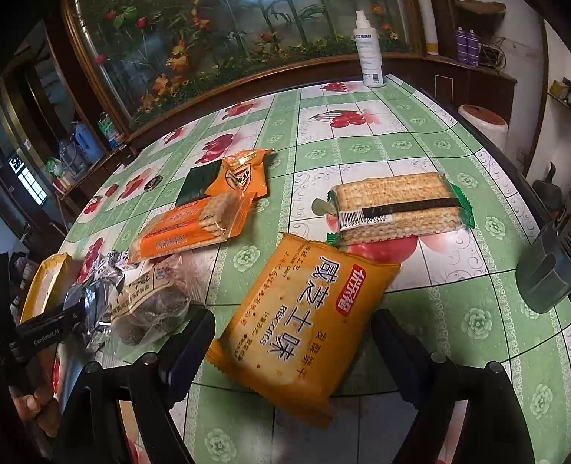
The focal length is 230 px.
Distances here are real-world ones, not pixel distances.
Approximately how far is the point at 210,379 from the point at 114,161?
5.323 ft

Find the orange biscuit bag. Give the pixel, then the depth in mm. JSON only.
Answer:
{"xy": [304, 321], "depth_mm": 108}

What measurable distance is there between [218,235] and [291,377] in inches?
4.40

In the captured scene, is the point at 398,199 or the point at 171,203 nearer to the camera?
the point at 398,199

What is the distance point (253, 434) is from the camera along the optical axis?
8.7cm

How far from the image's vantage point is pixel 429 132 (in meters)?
0.22

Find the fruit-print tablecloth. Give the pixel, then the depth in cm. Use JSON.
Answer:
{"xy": [360, 150], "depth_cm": 22.4}

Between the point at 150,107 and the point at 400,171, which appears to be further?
the point at 150,107

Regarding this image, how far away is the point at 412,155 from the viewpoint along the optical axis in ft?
0.65

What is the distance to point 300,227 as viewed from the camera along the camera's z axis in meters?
0.17

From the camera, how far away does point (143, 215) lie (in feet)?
0.91

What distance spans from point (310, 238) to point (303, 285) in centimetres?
5.1

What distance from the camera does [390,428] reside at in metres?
0.07

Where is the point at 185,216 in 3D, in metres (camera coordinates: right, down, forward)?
(-0.085, -0.014, 0.182)

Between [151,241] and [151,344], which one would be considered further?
[151,241]

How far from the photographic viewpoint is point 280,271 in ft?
0.43

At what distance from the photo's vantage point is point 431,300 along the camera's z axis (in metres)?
0.11

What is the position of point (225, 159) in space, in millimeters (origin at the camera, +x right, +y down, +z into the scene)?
(-72, -87, 258)

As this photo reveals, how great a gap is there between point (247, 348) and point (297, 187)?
0.15 meters
